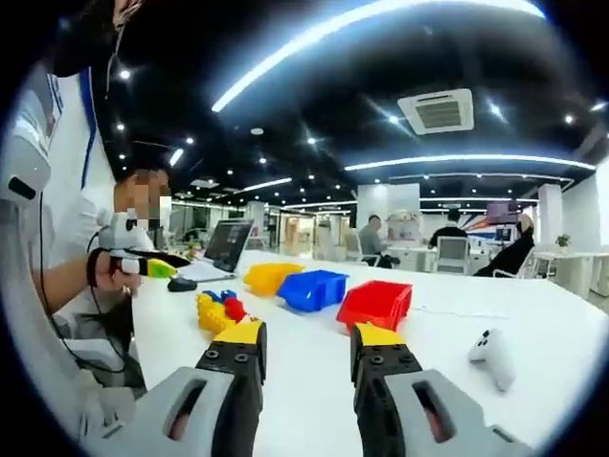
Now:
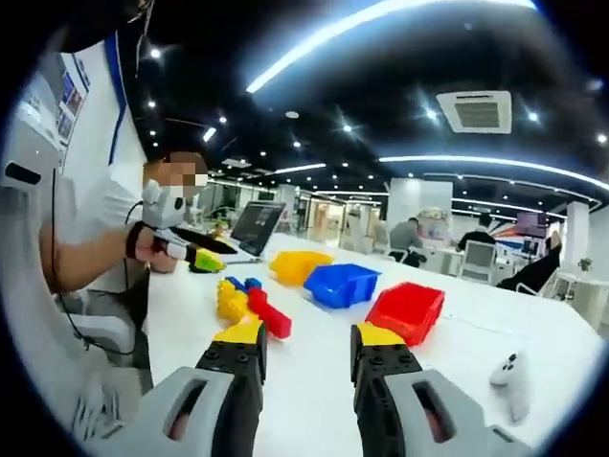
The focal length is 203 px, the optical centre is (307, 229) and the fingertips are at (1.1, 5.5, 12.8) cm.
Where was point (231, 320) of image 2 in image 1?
[213, 330]
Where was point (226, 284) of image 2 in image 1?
[204, 297]
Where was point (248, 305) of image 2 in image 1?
[226, 313]
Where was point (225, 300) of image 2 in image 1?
[204, 311]
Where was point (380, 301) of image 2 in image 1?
[348, 299]
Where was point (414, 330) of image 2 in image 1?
[383, 322]
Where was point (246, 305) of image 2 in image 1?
[224, 314]
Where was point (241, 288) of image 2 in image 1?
[218, 300]
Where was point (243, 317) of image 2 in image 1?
[225, 325]
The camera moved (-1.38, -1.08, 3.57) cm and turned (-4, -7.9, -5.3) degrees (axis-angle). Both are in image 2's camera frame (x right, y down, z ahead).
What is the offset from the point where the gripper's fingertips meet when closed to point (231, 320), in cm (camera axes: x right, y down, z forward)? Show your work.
Match in image 1: (213, 330)
Lens distortion: too large to triangulate
Estimated depth ≈ 31.1 cm
Right of the camera ≈ -13.3 cm
Down from the camera ≈ 15.8 cm
From the fingertips = (right, down, depth) - fingertips = (-13.3, 15.8, 31.1) - (1.1, 5.5, 12.8) = (-14.4, 10.3, 18.3) cm
Between the fingers? no
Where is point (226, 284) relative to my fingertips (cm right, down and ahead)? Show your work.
Match in image 1: (204, 297)
Lens distortion: too large to triangulate
Estimated depth ≈ 33.7 cm
Right of the camera ≈ -14.6 cm
Down from the camera ≈ 9.8 cm
From the fingertips = (right, down, depth) - fingertips = (-14.6, 9.8, 33.7) - (1.1, 5.5, 12.8) = (-15.7, 4.3, 20.9) cm
Between the fingers? no
